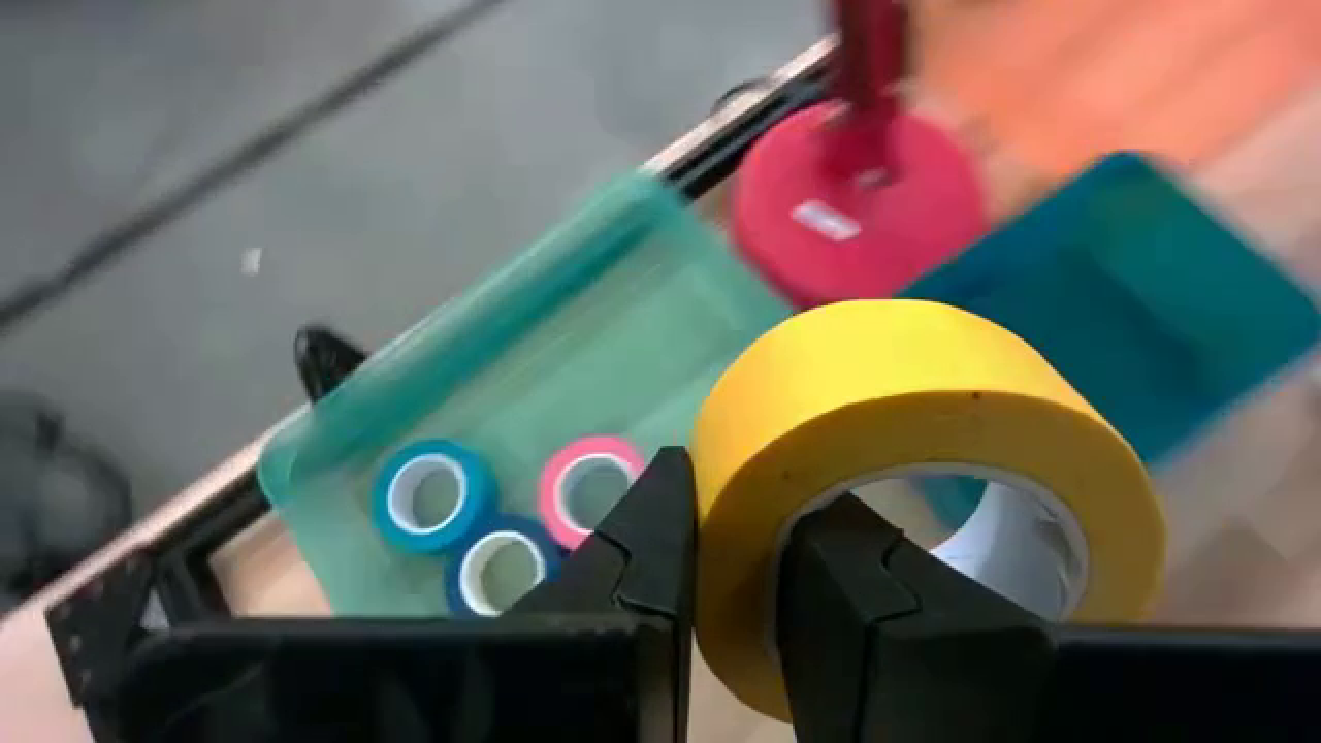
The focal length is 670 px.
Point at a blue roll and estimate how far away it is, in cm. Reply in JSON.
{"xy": [428, 457], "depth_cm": 36.5}
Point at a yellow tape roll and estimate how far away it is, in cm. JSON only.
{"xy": [882, 384], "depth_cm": 7.7}
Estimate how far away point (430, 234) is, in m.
1.477
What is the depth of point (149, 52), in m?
1.791
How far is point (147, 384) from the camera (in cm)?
145.0
